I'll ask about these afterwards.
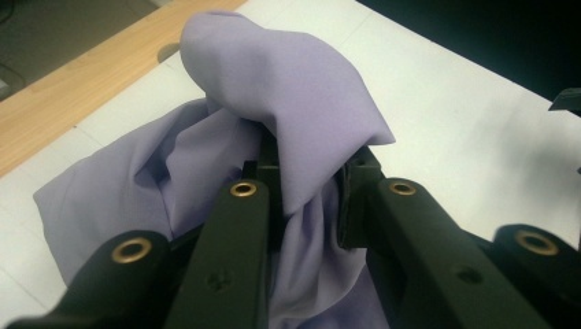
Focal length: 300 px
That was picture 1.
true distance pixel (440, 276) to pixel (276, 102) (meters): 0.07
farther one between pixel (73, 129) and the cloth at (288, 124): pixel (73, 129)
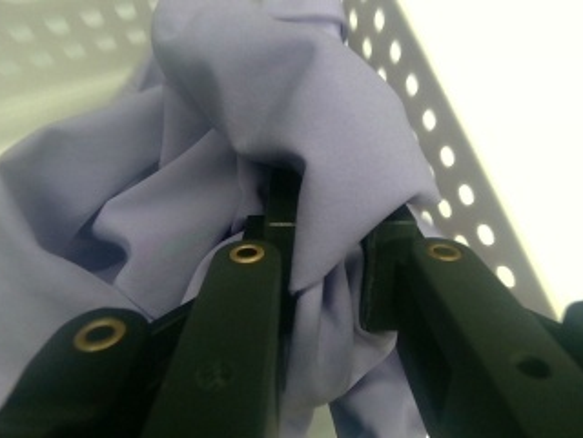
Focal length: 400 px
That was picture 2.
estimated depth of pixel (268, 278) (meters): 0.07
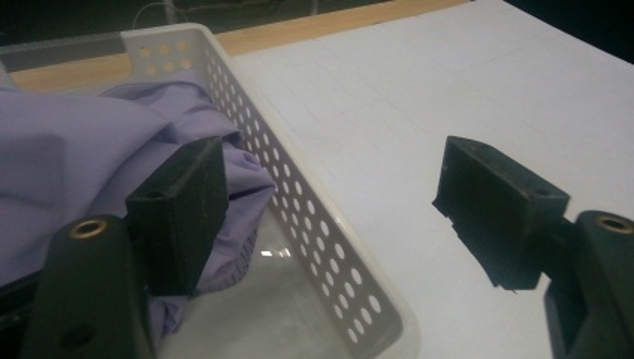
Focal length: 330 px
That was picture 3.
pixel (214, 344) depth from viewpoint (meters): 0.25
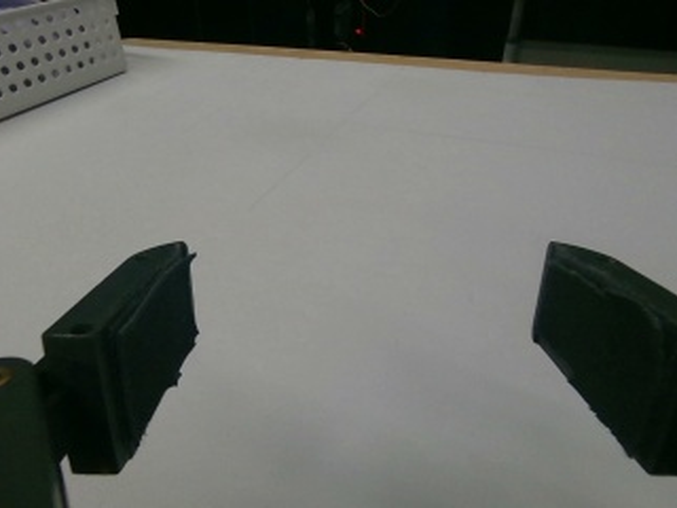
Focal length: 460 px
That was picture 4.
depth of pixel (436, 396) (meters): 0.19
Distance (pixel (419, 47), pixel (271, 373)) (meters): 1.52
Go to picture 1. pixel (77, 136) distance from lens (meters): 0.33
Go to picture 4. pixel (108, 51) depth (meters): 0.51
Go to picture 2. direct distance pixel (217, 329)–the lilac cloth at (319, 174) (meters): 0.04
